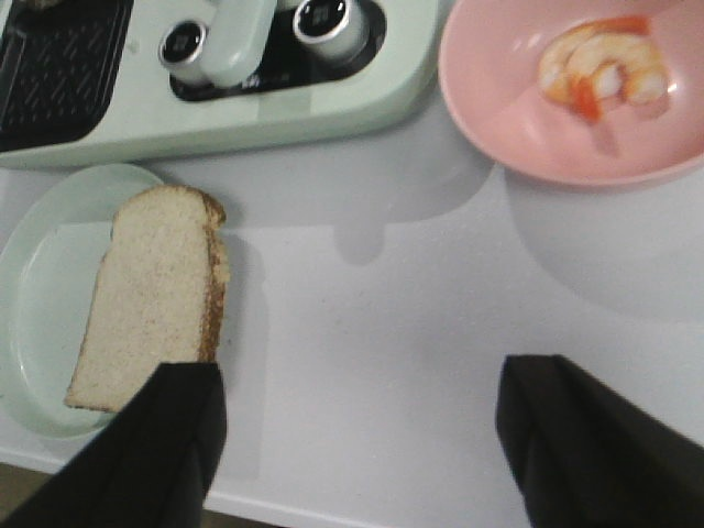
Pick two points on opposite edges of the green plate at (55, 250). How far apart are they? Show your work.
True size ≈ 17.7 cm
Edge pixels: (35, 431), (91, 167)
Size in the image = sqrt((91 - 35)^2 + (431 - 167)^2) = 270 px
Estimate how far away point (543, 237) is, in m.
0.26
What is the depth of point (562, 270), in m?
0.26
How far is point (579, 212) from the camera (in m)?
0.26
